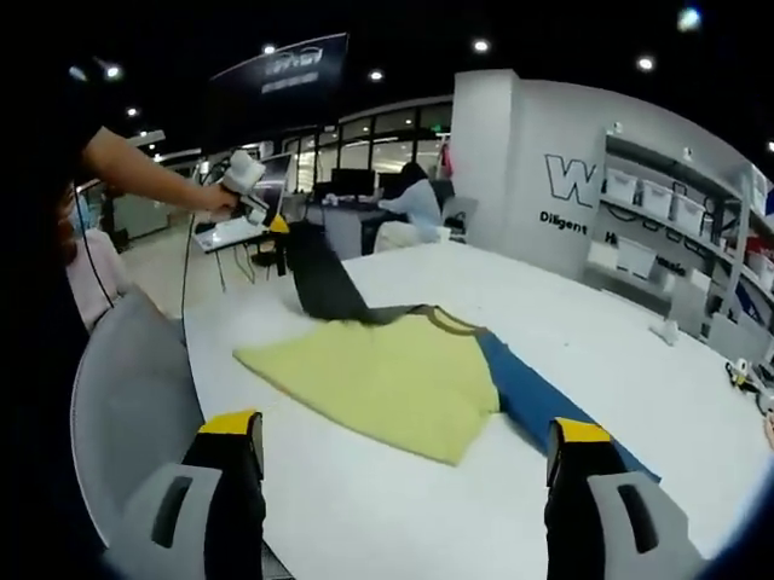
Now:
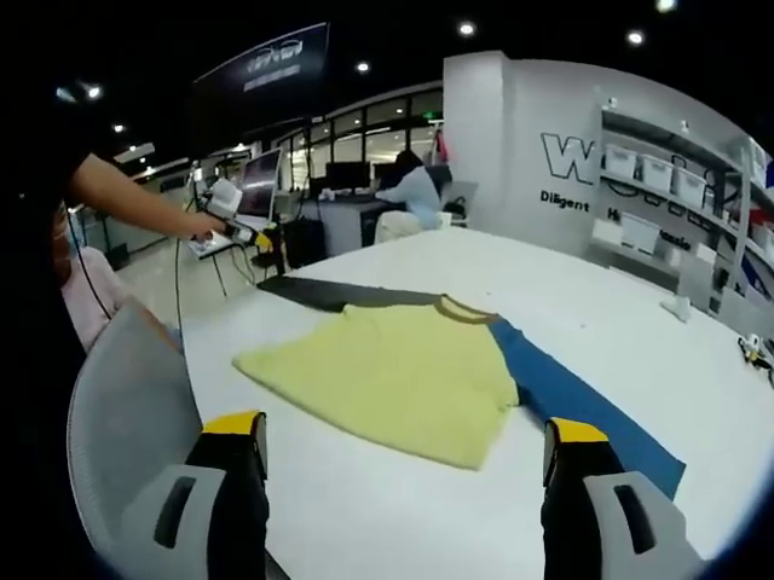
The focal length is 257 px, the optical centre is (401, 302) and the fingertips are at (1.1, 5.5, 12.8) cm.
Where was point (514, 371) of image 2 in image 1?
[497, 381]
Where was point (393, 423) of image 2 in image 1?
[383, 419]
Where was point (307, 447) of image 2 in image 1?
[302, 437]
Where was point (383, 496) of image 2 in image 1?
[371, 485]
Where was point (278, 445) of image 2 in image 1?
[275, 436]
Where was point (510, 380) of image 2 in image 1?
[493, 388]
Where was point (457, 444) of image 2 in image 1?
[440, 443]
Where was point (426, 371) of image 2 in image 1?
[415, 375]
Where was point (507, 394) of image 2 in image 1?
[489, 401]
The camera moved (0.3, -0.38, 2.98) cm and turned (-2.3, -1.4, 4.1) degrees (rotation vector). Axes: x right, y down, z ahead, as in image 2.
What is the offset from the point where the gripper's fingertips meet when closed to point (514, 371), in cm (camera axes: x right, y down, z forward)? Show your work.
In image 1: (497, 381)
Lens distortion: small
With the camera's turn undone = (497, 381) rotated by (2.3, 1.4, -4.1) degrees = (508, 363)
Shift in y = 363 - 371 = -8 px, too small to triangulate
Depth ~ 33.5 cm
Right of the camera ~ 16.3 cm
Down from the camera ~ 10.0 cm
Offset = (right, down, depth) - fingertips = (16.3, 10.0, 33.5) - (1.1, 5.5, 12.8) = (15.2, 4.5, 20.7) cm
Between the fingers? no
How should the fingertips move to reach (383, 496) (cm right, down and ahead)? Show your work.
In image 1: (371, 485)
Lens distortion: too large to triangulate
Depth ~ 19.1 cm
Right of the camera ~ -1.6 cm
Down from the camera ~ 18.3 cm
Offset = (right, down, depth) - fingertips = (-1.6, 18.3, 19.1) - (1.1, 5.5, 12.8) = (-2.7, 12.8, 6.3) cm
Between the fingers? no
